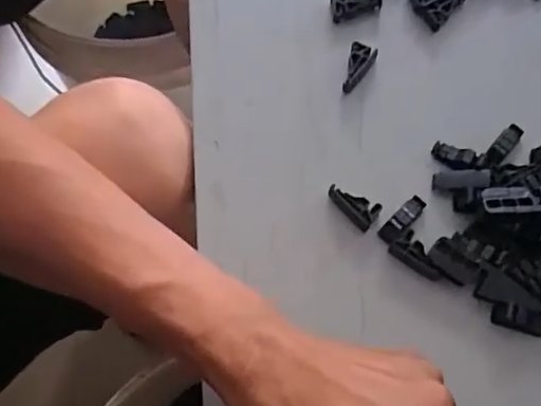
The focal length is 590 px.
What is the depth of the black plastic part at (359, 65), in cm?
33.6
